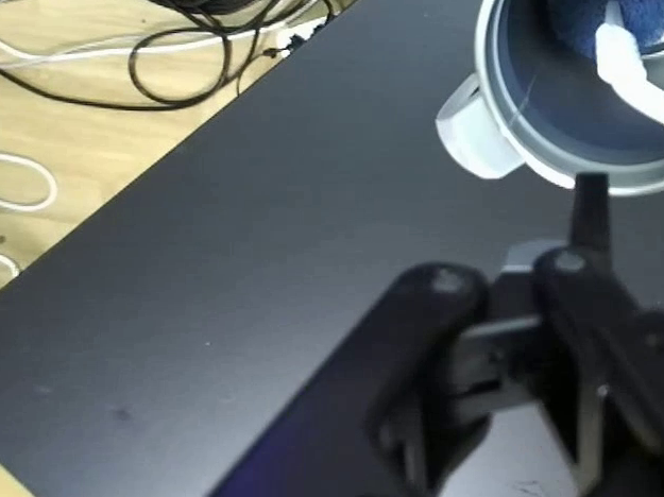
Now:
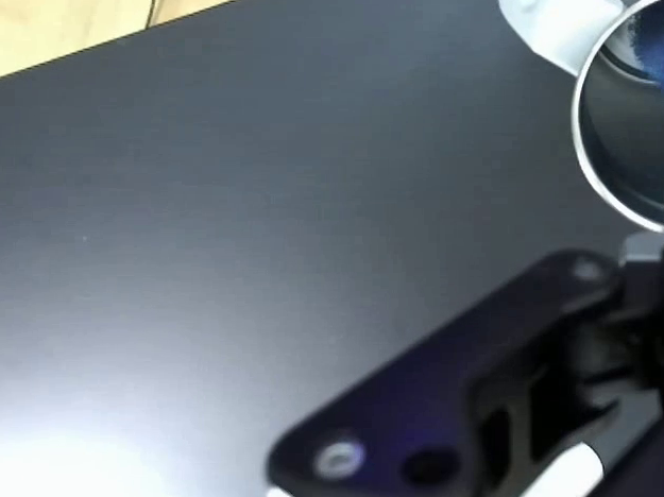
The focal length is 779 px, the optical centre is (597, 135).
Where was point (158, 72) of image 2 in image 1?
[220, 167]
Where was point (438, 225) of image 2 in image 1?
[520, 235]
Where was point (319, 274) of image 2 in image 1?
hidden
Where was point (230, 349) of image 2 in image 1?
hidden
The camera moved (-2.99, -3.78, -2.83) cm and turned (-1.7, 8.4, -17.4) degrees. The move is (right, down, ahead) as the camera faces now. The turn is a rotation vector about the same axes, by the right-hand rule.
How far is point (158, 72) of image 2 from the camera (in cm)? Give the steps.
Same point in image 1: (220, 167)
Lens distortion: small
Corrected for the turn = (220, 167) rotated by (1.7, -8.4, 17.4) degrees = (80, 3)
Shift in x = 80 - 158 = -78 px
Pixels from centre = 80 - 597 = -517 px
Depth = (focal length · move right - pixels from centre · move ahead) / shift = (779 · (-2.99) - (-517) · (-2.83)) / (-78) = (-2329.21 - 1463.11) / (-78) = -3792.32 / (-78) = 48.6 cm
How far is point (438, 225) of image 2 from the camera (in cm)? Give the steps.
Same point in image 1: (520, 235)
Lens distortion: small
Corrected for the turn = (520, 235) rotated by (1.7, -8.4, 17.4) degrees = (380, 169)
Shift in x = 380 - 438 = -58 px
Pixels from centre = 380 - 597 = -217 px
Depth = (focal length · move right - pixels from centre · move ahead) / shift = (779 · (-2.99) - (-217) · (-2.83)) / (-58) = (-2329.21 - 614.11) / (-58) = -2943.32 / (-58) = 50.7 cm
